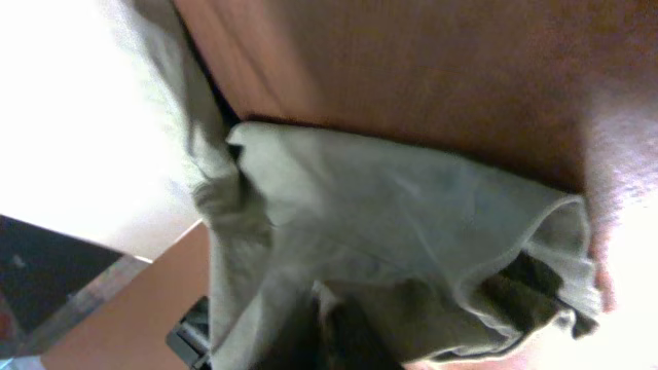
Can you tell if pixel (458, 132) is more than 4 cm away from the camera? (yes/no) Yes.
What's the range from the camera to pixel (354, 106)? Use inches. Approximately 5.5 in.
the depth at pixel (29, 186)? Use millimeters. That's 611 mm.
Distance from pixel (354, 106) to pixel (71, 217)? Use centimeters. Approximately 81.7 cm.
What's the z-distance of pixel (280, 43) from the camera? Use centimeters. That's 15.0 cm.
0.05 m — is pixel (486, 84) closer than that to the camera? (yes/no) No.
